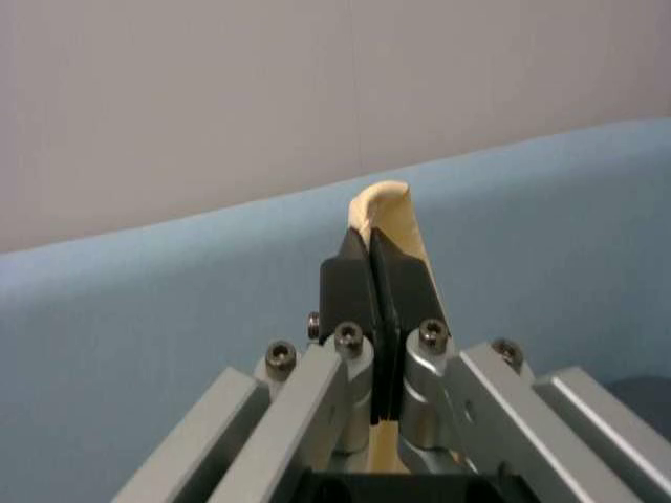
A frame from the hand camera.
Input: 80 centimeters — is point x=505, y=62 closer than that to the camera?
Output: yes
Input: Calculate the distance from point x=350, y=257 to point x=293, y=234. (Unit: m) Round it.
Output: Straight line: 0.41 meters.
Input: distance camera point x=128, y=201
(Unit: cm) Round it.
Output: It's roughly 57 centimeters from the lens.
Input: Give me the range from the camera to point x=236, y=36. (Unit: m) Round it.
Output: Approximately 0.54 meters.
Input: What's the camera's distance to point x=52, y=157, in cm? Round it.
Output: 53 centimeters, roughly.
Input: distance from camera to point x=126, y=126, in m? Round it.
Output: The depth is 0.54 meters.
